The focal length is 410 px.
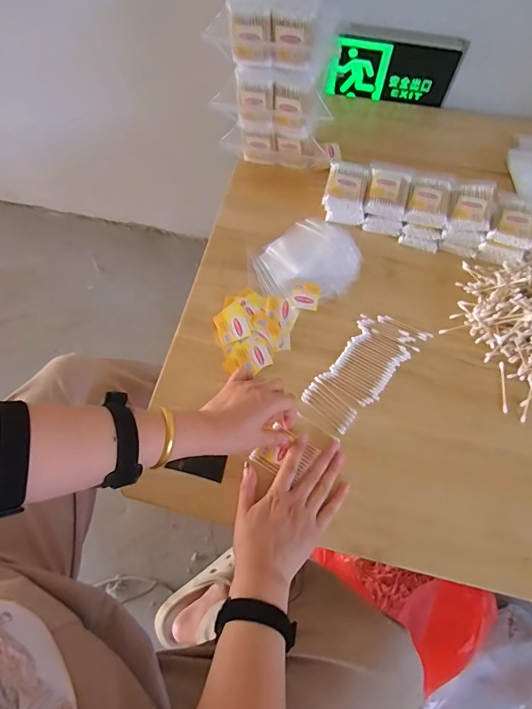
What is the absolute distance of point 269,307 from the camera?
603 mm

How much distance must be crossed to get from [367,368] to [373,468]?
0.133m

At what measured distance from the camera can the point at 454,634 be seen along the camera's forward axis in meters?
0.618

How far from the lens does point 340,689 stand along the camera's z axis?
0.408 m

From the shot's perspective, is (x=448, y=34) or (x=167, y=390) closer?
(x=167, y=390)

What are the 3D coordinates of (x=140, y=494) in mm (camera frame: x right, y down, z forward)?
(-155, 173, 512)

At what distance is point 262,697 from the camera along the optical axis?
1.005 feet

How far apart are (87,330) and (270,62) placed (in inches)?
33.57

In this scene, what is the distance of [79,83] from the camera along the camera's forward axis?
138.9 centimetres

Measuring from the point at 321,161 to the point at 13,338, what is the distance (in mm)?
947

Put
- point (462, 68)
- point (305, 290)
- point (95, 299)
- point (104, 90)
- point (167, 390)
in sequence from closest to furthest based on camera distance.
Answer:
point (167, 390) < point (305, 290) < point (462, 68) < point (95, 299) < point (104, 90)

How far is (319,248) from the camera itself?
2.062 ft

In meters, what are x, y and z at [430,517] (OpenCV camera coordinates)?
(0.193, 0.191, 0.484)

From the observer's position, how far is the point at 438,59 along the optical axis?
68.1cm

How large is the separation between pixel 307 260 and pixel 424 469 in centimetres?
33.3

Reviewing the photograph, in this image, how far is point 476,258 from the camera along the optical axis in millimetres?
619

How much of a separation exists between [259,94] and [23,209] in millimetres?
1028

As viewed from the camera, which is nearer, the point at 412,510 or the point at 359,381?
the point at 412,510

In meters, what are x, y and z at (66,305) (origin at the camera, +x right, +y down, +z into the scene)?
(-0.579, -0.142, 1.198)

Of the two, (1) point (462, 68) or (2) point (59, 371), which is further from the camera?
(1) point (462, 68)

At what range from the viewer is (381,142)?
747mm

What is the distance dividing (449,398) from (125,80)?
1482mm

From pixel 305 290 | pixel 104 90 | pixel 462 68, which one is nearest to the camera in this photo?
pixel 305 290
